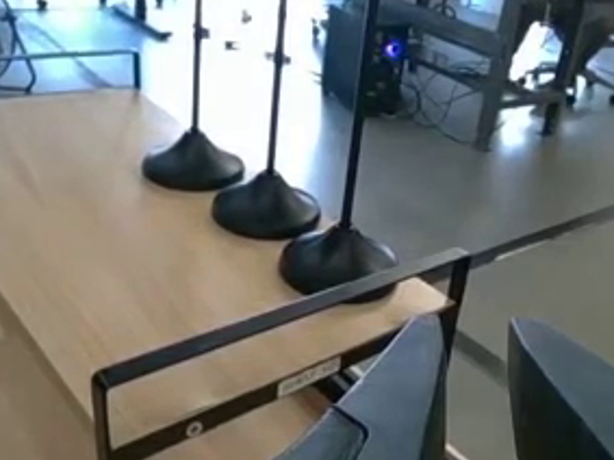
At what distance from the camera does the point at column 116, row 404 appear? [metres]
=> approx. 0.298 metres
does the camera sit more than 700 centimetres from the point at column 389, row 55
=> no
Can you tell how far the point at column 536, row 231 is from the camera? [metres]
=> approx. 2.677 metres
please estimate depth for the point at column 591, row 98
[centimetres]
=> approx. 432.0 centimetres
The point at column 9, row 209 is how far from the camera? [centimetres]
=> approx. 44.2 centimetres
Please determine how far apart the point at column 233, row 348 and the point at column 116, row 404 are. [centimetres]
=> approx. 6.0 centimetres
